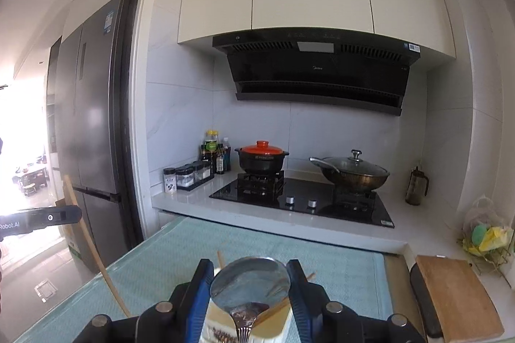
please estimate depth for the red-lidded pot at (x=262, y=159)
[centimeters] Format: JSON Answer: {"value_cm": 94.4}
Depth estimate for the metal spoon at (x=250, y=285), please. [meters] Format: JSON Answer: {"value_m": 0.100}
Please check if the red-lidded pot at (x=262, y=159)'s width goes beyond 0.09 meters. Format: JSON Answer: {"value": true}
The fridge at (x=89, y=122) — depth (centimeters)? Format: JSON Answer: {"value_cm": 86.8}
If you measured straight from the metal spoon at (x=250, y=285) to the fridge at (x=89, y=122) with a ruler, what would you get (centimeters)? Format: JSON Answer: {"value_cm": 121.0}
